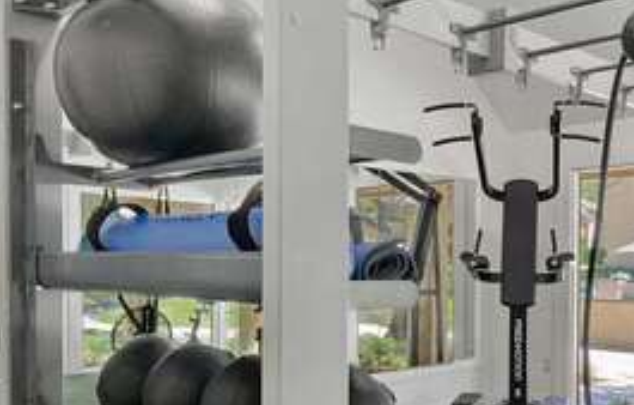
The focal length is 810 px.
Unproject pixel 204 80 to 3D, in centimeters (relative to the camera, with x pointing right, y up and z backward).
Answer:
(-20, 22, -165)

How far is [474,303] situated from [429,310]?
0.38m

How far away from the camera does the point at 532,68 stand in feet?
12.3

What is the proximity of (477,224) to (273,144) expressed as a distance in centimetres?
489

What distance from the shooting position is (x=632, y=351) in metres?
6.12

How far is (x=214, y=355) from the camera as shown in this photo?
5.61ft

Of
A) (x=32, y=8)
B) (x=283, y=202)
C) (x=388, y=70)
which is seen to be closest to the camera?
(x=283, y=202)

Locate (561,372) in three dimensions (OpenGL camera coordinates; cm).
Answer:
(180, -125, -572)

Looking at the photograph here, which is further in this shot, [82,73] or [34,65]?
[34,65]

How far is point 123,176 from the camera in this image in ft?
6.20

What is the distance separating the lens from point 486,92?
19.8 ft

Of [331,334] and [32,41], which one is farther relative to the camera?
[32,41]

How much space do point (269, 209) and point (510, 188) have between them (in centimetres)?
377

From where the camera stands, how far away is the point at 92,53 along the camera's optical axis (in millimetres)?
1719

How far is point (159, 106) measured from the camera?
165 cm

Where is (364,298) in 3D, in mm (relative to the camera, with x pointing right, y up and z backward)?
(81, -158, -1340)

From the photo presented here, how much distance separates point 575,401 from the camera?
5.60 meters

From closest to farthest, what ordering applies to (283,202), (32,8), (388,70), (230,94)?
(283,202), (230,94), (32,8), (388,70)

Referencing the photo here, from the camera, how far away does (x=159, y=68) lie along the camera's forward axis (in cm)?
164

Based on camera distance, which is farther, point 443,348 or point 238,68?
point 443,348

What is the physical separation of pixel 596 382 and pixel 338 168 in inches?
218

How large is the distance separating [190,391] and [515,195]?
3.44 m

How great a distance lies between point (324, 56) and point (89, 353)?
10.1 feet
